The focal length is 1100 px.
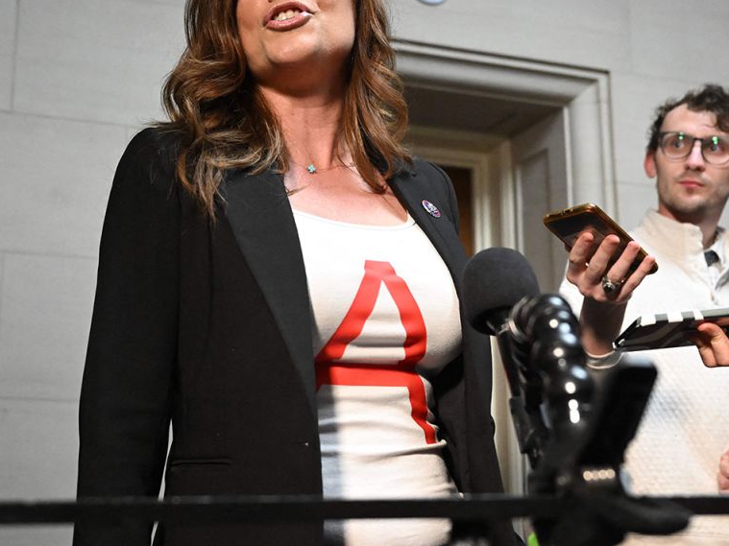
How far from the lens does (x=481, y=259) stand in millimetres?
1038

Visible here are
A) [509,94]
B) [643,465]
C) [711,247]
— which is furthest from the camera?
[509,94]

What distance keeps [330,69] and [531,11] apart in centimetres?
226

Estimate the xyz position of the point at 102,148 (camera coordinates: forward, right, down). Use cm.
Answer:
(304, -73, -35)

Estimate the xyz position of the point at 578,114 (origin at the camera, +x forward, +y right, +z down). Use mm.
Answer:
(3807, 729, -541)

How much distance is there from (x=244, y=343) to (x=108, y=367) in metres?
0.16

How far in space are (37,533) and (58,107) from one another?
1147mm

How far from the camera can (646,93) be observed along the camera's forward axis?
3.86 meters

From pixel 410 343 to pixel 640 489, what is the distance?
3.77 feet

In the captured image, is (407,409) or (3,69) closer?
(407,409)

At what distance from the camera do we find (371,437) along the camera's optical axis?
132 centimetres

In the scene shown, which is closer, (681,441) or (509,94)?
(681,441)

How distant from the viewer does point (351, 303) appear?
4.43ft

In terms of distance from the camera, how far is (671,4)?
399 centimetres

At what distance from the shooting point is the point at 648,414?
245 cm

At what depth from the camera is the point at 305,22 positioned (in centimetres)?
160

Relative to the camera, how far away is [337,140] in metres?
1.65

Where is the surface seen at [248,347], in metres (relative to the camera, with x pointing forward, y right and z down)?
(1.28, -0.14, 0.09)

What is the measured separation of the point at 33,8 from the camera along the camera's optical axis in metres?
3.04

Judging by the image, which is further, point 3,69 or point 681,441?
point 3,69

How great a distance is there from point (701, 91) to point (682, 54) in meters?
1.16

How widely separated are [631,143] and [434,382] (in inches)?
98.5

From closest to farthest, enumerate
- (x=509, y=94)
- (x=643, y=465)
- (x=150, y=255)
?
(x=150, y=255) < (x=643, y=465) < (x=509, y=94)
